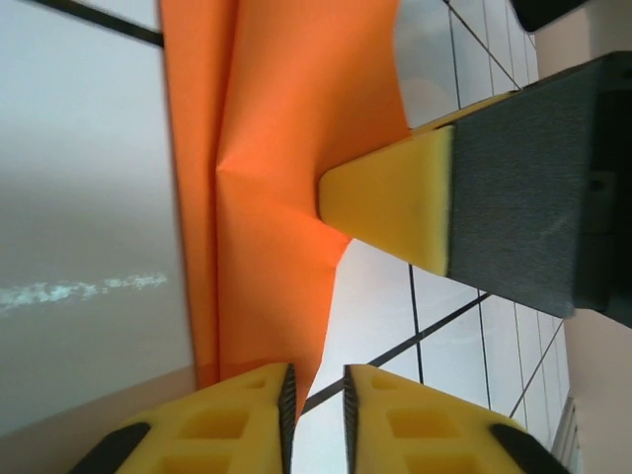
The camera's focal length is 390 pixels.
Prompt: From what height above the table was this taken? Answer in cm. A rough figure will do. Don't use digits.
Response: Eight centimetres

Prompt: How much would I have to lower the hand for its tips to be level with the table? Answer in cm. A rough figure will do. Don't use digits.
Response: Two centimetres

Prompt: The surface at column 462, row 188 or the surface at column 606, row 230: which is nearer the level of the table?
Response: The surface at column 462, row 188

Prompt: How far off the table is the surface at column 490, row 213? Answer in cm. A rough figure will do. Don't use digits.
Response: Six centimetres

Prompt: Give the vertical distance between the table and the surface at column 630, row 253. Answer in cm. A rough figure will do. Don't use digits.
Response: Eight centimetres

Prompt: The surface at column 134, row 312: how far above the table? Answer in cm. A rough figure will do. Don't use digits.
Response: Zero centimetres

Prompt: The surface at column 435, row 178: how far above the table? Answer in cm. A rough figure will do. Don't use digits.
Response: Five centimetres

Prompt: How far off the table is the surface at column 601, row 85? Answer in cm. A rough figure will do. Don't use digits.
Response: Eight centimetres

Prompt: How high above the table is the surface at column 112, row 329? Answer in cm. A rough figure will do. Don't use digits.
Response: Zero centimetres

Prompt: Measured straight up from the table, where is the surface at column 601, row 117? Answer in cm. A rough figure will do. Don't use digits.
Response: Eight centimetres

